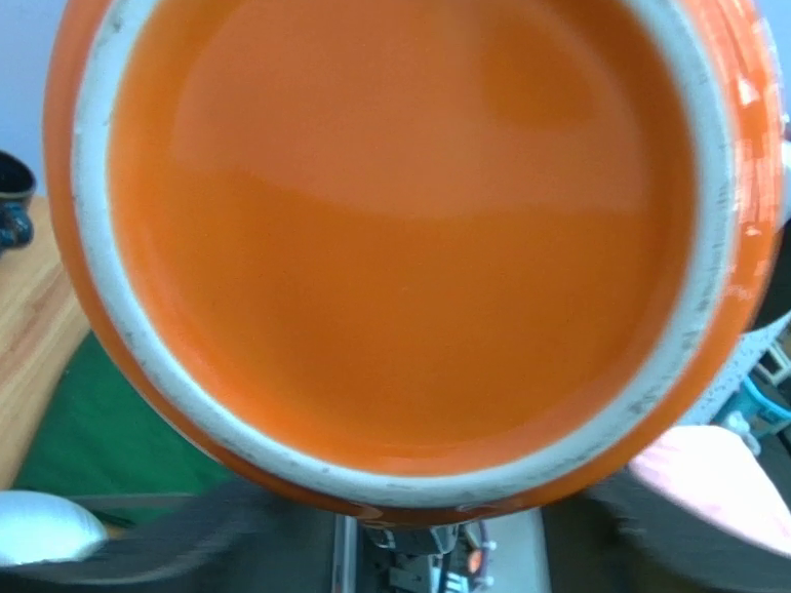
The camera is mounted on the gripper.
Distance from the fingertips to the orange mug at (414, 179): 79 mm.
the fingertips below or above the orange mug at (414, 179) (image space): Below.
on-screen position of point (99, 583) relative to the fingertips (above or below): Below.
